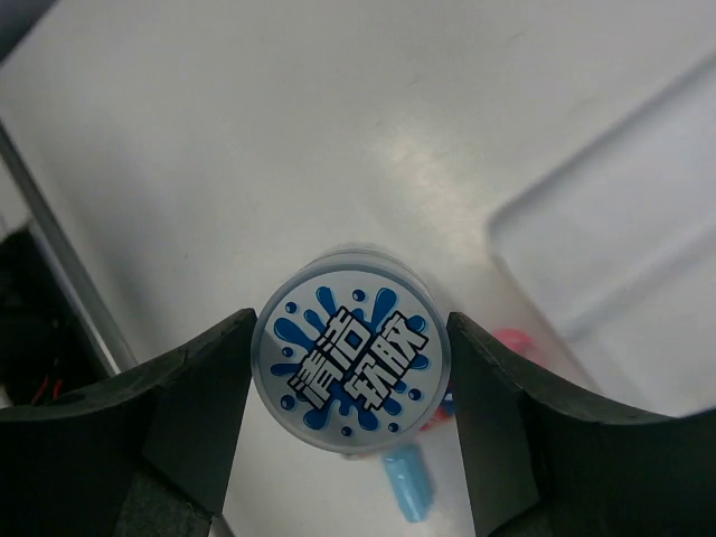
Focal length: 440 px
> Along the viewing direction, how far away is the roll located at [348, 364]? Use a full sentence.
Relative to the camera, the roll located at [348, 364] sits at a depth of 139 millimetres.
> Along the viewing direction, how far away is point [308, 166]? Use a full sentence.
Relative to the camera, point [308, 166] sits at a depth of 315 millimetres.
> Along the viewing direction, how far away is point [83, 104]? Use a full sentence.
Relative to the camera, point [83, 104] sits at a depth of 370 millimetres.
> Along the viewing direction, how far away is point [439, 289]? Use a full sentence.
Relative to the camera, point [439, 289] sits at a depth of 289 millimetres.
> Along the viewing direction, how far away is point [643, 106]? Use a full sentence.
Relative to the camera, point [643, 106] sits at a depth of 259 millimetres.
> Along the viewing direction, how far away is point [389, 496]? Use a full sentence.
Relative to the camera, point [389, 496] sits at a depth of 296 millimetres.
